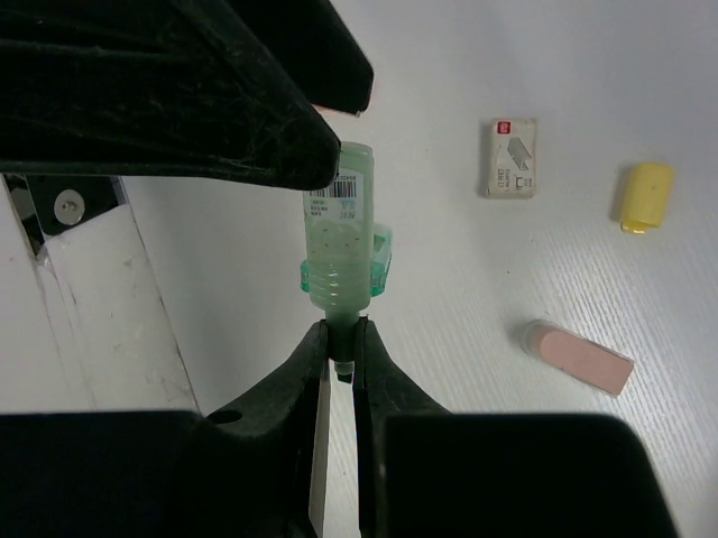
true length of the pale yellow marker near 652,178 = 4.5 cm.
the pale yellow marker near 652,178 depth value = 27.5 cm.
